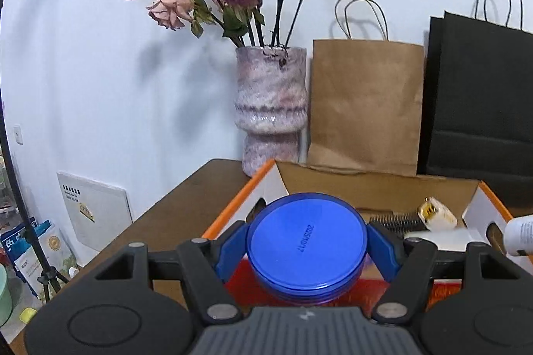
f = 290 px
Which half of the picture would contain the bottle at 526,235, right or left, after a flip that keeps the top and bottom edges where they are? Left.
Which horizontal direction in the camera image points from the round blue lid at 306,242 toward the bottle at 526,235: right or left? Right.
